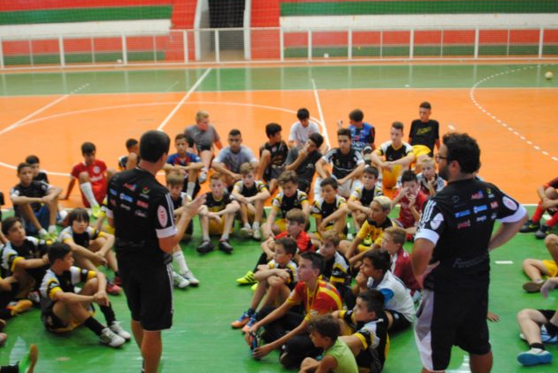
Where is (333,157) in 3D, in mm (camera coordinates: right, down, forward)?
(854, -455, 11055)

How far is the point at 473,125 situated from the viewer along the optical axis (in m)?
17.6

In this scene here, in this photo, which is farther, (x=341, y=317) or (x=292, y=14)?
(x=292, y=14)

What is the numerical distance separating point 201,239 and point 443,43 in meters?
24.6

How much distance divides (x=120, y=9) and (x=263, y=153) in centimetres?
2602

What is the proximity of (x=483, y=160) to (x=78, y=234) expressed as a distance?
8812mm

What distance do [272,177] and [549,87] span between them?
15.7 metres

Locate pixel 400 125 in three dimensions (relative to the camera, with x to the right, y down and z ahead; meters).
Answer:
(1.92, -0.97, 11.13)

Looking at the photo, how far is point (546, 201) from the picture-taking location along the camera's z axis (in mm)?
10011

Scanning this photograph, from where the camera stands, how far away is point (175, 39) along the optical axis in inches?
1252

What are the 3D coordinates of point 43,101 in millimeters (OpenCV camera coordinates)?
(-7743, -2794, 22362)

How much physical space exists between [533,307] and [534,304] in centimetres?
9

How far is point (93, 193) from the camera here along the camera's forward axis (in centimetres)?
1126

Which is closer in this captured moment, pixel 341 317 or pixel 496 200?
pixel 496 200

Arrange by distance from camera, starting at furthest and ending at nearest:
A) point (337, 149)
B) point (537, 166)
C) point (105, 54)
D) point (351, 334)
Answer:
1. point (105, 54)
2. point (537, 166)
3. point (337, 149)
4. point (351, 334)

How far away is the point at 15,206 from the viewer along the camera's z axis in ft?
32.0

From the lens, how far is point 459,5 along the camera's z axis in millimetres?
34206

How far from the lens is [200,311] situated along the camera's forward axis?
791cm

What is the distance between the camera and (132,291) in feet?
19.0

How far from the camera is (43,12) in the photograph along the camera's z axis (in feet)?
112

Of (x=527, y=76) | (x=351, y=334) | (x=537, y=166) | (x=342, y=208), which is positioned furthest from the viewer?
(x=527, y=76)

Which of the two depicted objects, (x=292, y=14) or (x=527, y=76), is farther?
(x=292, y=14)

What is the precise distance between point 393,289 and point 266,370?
1.54m
